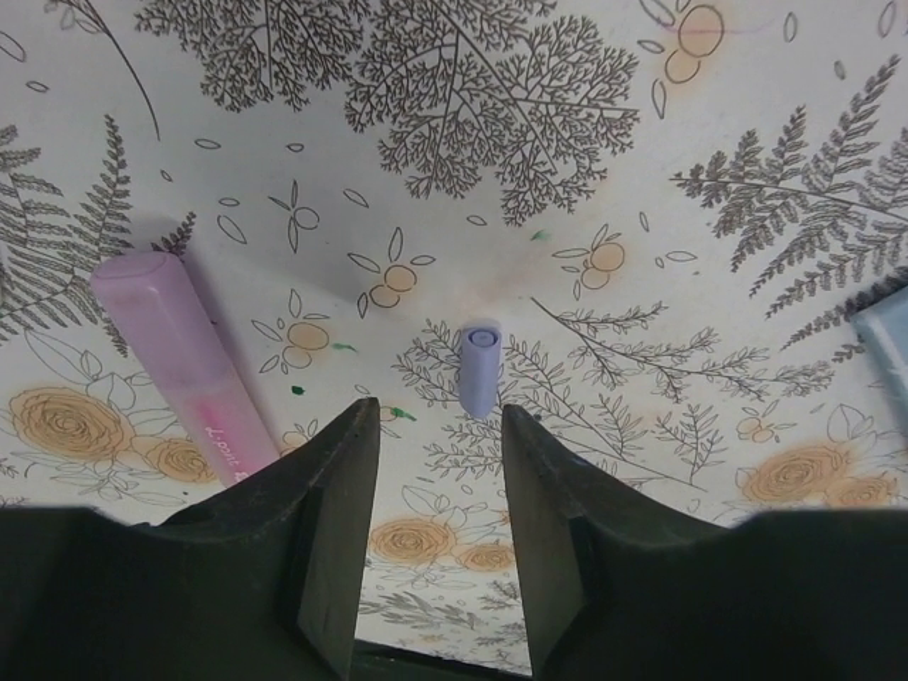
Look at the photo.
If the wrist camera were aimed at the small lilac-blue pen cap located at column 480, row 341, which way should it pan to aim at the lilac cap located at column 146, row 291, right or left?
left
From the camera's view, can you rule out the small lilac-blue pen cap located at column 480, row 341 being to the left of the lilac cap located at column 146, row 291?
yes
